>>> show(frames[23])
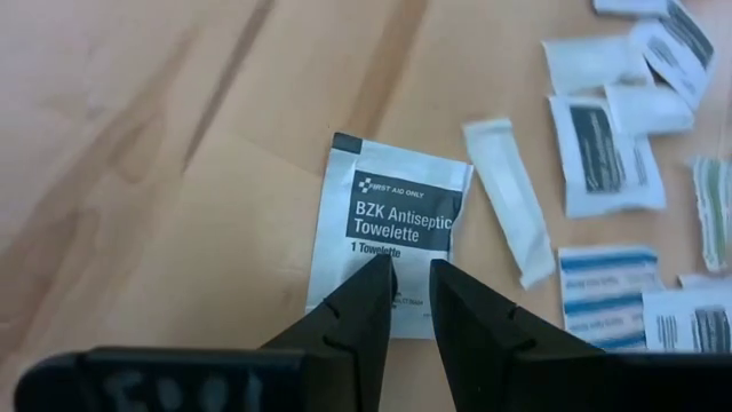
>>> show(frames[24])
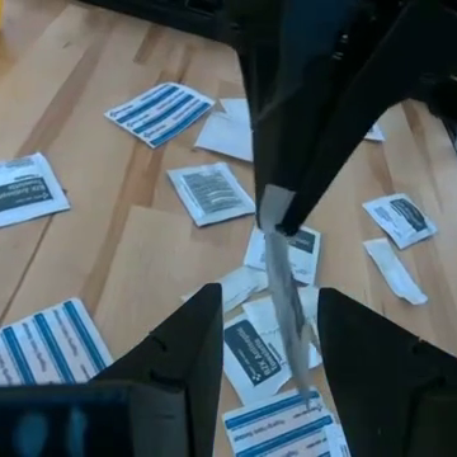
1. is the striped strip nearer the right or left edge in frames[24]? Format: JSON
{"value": "left"}
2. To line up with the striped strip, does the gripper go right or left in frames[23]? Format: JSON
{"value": "right"}
